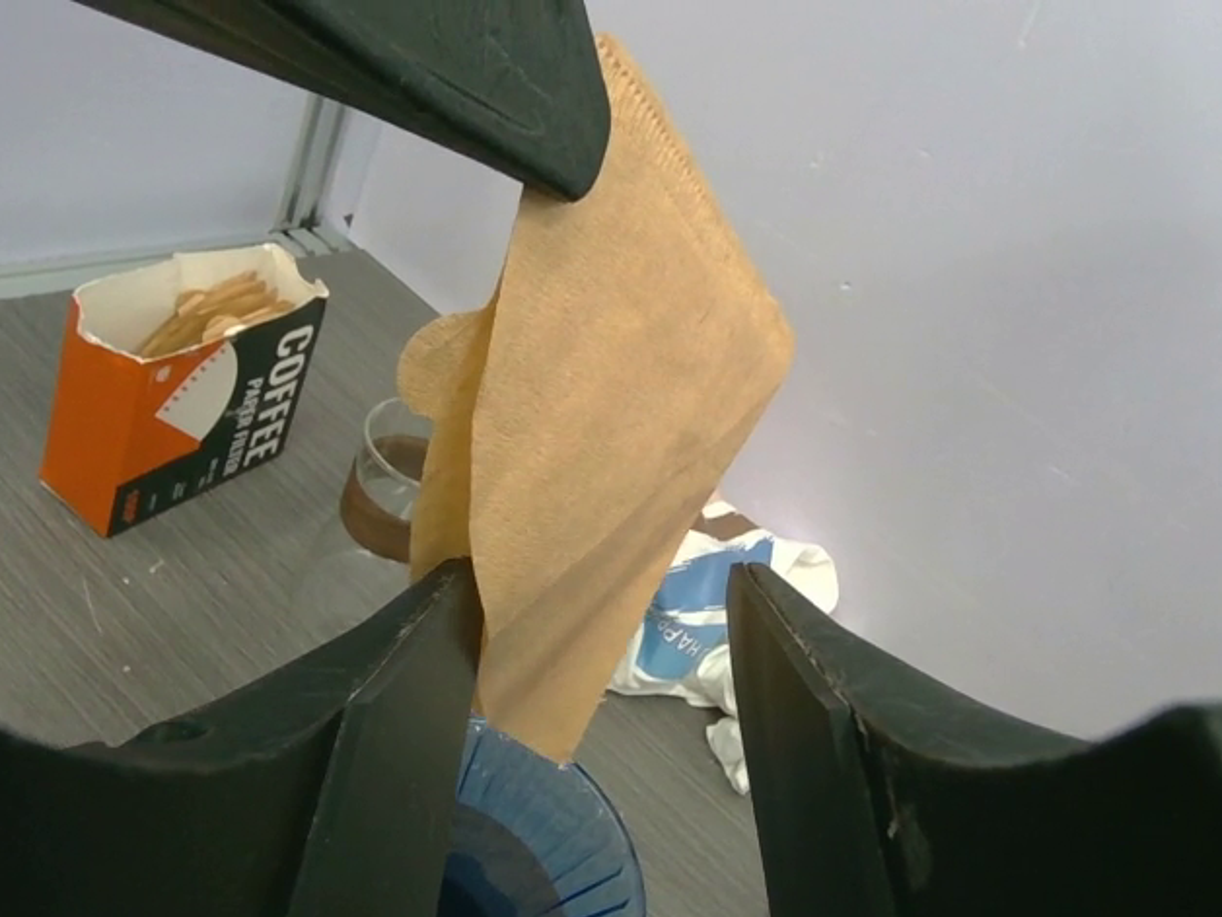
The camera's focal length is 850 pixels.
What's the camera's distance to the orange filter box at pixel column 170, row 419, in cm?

43.6 centimeters

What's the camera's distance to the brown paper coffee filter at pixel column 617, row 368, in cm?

13.6 centimeters

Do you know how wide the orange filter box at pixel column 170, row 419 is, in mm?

135 millimeters

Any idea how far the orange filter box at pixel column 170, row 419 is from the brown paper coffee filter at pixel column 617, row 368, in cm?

38.0 centimeters

